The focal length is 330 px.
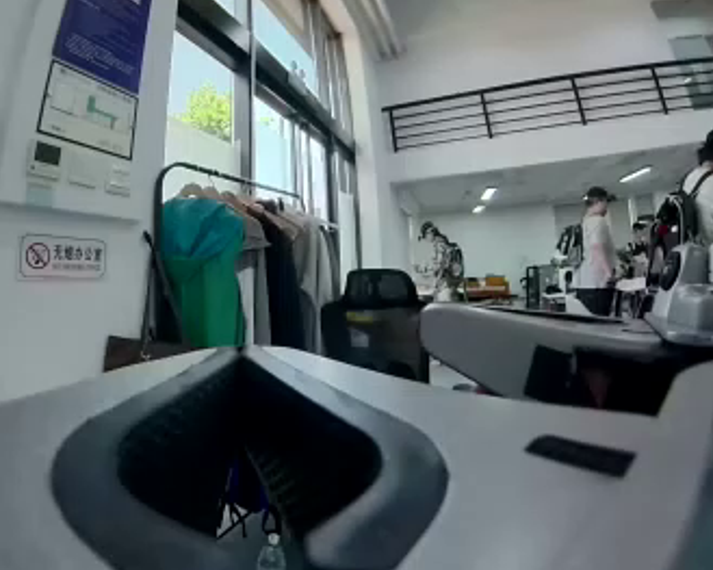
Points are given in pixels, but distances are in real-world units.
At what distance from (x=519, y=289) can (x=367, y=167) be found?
13.259ft

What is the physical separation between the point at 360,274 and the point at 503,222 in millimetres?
5831

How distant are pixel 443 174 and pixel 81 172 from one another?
16.693ft

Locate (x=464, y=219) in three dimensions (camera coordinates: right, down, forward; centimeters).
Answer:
(214.8, -118.5, 663.8)

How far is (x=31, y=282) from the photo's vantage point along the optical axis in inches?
20.54

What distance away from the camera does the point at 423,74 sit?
4.93 m

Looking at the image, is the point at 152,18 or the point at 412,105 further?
the point at 412,105

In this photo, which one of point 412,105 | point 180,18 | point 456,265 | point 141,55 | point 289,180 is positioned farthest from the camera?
point 412,105

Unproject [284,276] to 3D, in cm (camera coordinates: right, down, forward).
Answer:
(-24.1, -2.5, 113.0)

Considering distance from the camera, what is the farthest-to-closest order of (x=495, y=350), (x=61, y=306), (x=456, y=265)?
1. (x=456, y=265)
2. (x=61, y=306)
3. (x=495, y=350)

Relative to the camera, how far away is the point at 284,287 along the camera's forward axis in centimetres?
112.4

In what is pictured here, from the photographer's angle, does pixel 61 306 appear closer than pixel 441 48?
Yes

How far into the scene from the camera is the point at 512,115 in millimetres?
4718

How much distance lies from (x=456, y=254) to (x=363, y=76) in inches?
108.59

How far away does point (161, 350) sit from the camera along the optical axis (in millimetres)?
840

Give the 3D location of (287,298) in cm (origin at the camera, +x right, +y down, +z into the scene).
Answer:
(-23.1, 4.9, 113.4)

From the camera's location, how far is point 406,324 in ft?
5.15

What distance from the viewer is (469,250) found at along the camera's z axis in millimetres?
6645

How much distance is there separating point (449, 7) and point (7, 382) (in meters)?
6.95

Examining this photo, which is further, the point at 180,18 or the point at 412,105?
the point at 412,105

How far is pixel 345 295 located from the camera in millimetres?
1511

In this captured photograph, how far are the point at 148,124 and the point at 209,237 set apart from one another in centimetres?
41.8

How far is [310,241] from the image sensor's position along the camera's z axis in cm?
141.0
